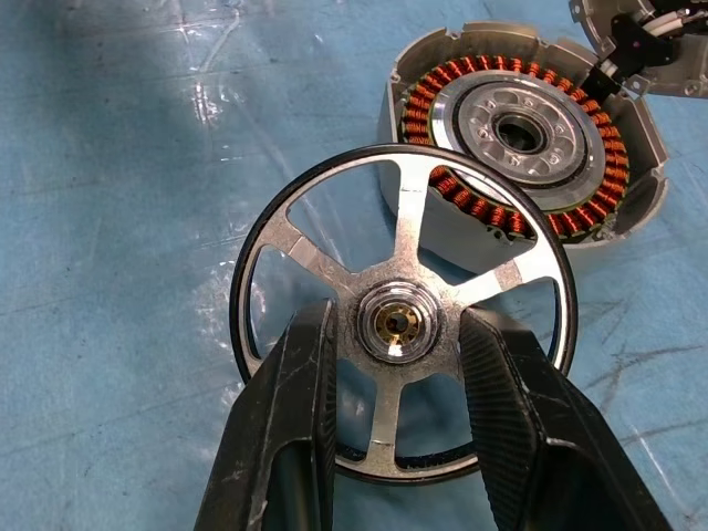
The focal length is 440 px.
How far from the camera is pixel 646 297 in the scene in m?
0.155

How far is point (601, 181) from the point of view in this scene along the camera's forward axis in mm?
137

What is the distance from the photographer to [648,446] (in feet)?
0.437

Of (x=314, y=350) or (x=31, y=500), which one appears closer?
(x=314, y=350)

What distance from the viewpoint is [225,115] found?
17.3 cm

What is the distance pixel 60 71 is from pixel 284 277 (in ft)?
0.431

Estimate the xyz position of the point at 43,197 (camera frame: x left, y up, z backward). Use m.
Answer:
(0.108, 0.025, -0.152)

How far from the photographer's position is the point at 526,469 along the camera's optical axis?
0.205ft

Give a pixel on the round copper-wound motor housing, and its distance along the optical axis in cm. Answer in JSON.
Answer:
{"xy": [524, 132], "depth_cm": 14.4}

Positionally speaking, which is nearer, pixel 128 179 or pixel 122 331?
pixel 122 331

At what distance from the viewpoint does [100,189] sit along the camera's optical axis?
0.512 feet

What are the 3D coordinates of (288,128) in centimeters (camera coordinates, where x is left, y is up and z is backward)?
(2.4, 5.6, -17.4)

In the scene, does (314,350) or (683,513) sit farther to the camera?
(683,513)

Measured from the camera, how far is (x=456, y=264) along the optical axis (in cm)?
14.1

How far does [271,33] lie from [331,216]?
97 mm

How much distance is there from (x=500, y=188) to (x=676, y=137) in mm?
144

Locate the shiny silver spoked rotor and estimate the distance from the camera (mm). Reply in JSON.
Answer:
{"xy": [403, 316], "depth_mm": 99}

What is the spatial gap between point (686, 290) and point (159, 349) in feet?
0.601

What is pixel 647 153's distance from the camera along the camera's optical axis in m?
0.141
